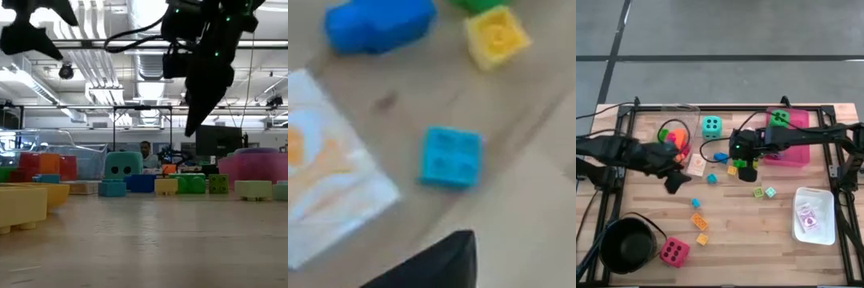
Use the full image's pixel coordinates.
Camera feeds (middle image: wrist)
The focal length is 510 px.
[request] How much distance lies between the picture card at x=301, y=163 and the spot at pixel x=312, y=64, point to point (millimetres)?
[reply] About 69 millimetres, straight-line.
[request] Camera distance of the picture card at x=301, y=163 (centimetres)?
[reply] 30.0 centimetres from the camera.
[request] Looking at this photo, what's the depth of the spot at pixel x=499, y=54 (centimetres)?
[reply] Somewhere near 34.2 centimetres.
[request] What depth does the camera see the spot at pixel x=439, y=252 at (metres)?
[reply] The spot at pixel x=439, y=252 sits about 0.095 metres away.
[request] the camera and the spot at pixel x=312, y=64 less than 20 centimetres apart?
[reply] nope
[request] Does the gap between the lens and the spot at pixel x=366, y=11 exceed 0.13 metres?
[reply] yep
